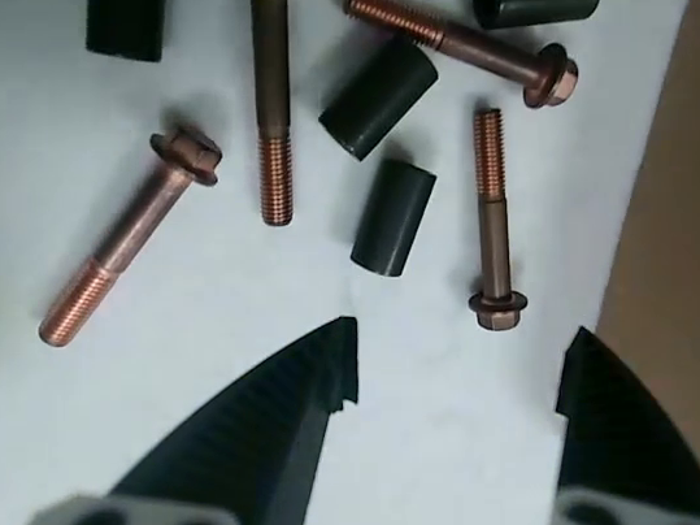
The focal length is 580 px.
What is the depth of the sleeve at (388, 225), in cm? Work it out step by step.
True span: about 3.5 cm
Edges: (371, 272), (411, 164)
Apparent span = sqrt((411 - 371)^2 + (272 - 164)^2) = 115 px
Distance = focal length * true span / apparent span = 580 * 3.5 / 115 = 17.7 cm
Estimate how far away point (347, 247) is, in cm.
19.3
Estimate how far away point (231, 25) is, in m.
0.162
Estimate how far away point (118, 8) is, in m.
0.140
